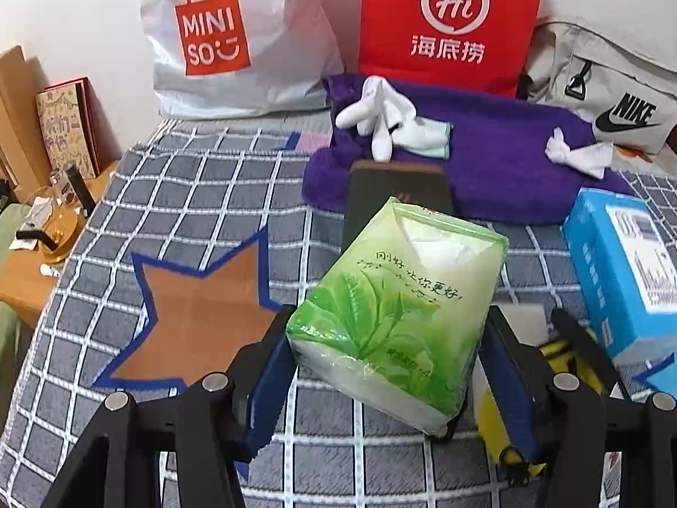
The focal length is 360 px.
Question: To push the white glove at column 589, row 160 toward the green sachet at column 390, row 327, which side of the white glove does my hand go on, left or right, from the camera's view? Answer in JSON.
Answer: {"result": "right"}

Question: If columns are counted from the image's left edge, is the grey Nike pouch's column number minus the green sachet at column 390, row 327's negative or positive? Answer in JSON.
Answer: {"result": "positive"}

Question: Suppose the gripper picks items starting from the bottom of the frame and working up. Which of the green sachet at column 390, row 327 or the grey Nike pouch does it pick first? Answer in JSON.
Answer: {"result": "the green sachet"}

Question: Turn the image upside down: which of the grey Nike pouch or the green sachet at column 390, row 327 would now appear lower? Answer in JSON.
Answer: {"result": "the grey Nike pouch"}

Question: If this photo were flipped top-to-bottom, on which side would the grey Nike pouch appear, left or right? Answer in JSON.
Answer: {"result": "right"}

